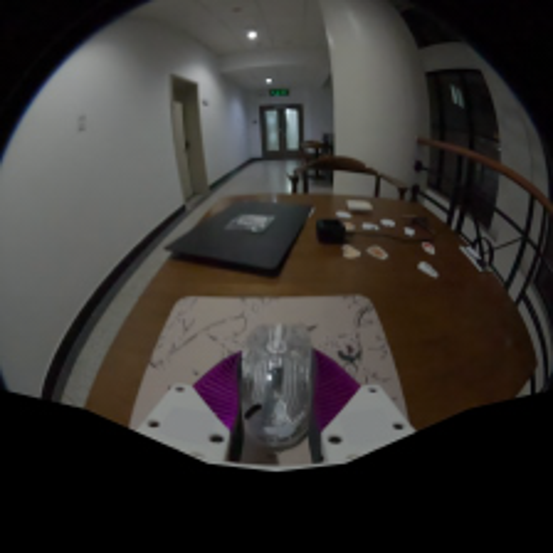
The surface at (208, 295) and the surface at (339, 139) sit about 1.72 m from each other.
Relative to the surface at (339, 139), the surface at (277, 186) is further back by 2.19 m.
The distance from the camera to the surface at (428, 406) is 0.14 m.
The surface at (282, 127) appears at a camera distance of 5.49 m.
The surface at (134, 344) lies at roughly 0.22 m from the camera.
